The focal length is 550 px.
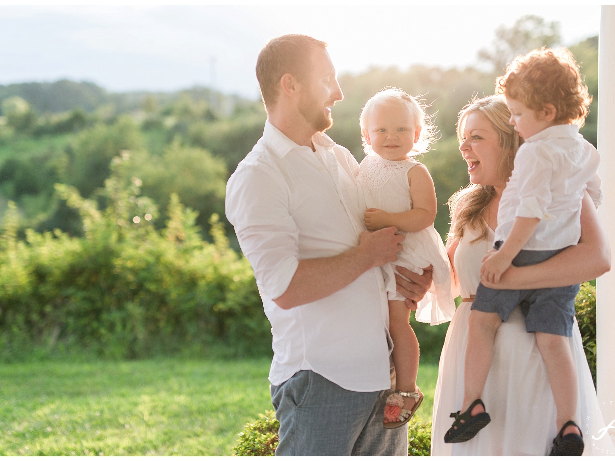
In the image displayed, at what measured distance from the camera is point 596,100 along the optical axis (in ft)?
26.0

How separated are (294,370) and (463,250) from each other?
2.54 ft

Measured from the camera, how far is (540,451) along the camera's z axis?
1883mm

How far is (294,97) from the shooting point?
1.98m

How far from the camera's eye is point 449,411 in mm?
2031

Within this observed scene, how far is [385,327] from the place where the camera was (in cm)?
199

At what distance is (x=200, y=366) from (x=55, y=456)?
237 cm

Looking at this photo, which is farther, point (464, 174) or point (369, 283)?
point (464, 174)

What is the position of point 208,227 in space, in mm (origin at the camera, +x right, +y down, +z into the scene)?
(-2006, -59, 11003)

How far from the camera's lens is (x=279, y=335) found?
6.60ft

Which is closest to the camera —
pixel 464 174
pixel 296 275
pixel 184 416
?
pixel 296 275

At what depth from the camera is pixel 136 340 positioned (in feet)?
21.5

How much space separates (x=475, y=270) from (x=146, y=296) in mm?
5356

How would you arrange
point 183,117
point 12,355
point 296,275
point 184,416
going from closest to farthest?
point 296,275 → point 184,416 → point 12,355 → point 183,117

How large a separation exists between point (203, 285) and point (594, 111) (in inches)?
229

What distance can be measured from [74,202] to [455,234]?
6.33 meters

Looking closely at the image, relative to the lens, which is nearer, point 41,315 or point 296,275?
point 296,275

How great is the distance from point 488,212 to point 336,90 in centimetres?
74

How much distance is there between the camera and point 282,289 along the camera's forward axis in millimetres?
1790

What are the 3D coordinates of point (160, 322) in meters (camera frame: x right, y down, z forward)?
(-1.80, 1.13, 6.64)

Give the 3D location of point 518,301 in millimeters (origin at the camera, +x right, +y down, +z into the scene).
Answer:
(730, 245, 1889)

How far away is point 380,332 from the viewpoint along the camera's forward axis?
1.97 metres
